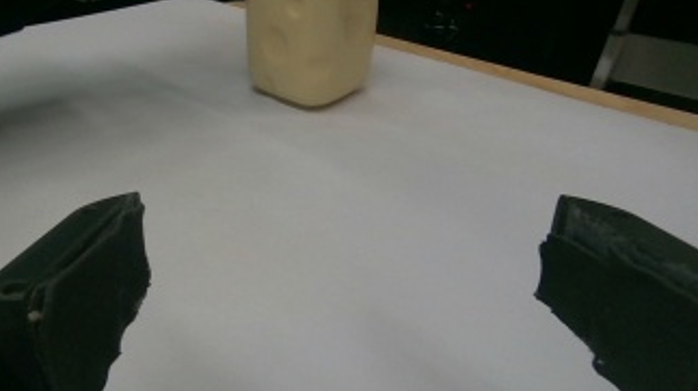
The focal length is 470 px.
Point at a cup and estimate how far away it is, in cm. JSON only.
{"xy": [314, 22], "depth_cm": 32.7}
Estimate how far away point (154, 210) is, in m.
0.259
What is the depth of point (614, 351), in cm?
7.5
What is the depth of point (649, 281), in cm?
6.7
